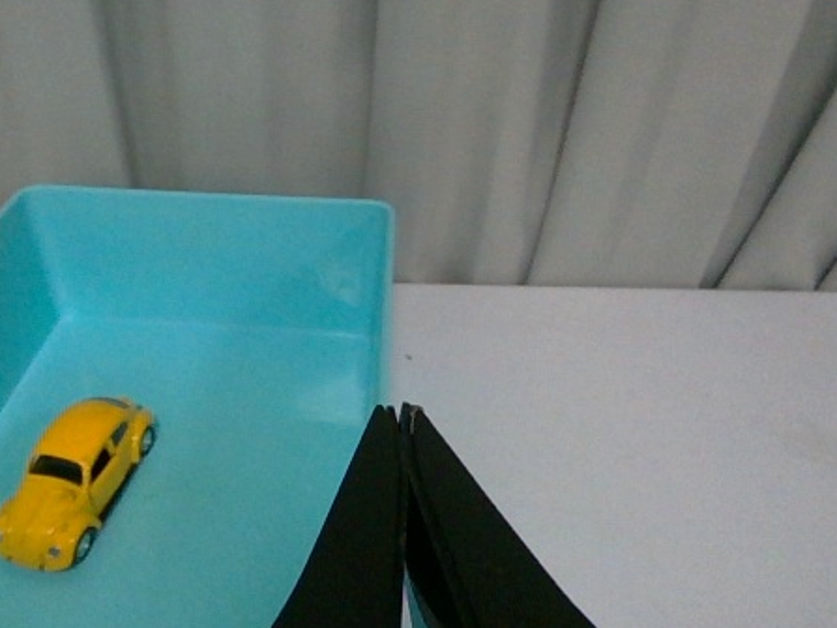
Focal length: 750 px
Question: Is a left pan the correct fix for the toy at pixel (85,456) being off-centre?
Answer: yes

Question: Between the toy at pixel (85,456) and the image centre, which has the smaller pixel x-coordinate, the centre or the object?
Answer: the object

